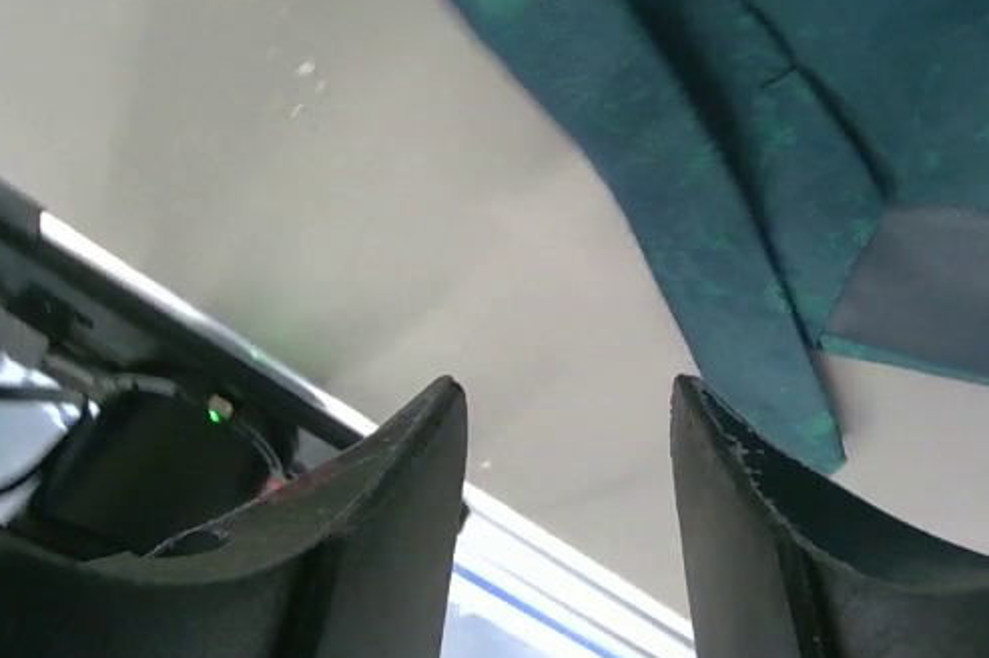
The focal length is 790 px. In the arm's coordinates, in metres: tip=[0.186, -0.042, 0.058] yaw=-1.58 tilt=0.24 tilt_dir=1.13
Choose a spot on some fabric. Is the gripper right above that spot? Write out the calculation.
Fabric: pixel (865, 151)
Where the gripper would land: (619, 222)
Offset right in the image ≈ 0.048 m
Offset up in the image ≈ 0.032 m
Image right, in the arm's axes = (cos(yaw), sin(yaw)) = (cos(-1.58), sin(-1.58)) = (-0.009, -1.000)
Image up, in the arm's axes = (-sin(yaw), cos(yaw)) = (1.000, -0.009)
Move = offset right × image right + offset up × image up = 0.048 × (-0.009, -1.000) + 0.032 × (1.000, -0.009) = (0.032, -0.048) m
Goal = tip + move = (0.186, -0.042) + (0.032, -0.048) = (0.218, -0.090) m
Distance to move = √(0.032² + (-0.048)²) = 0.058 m
Lined up (within 0.02 m)? 0.058 ≥ 0.02, so no
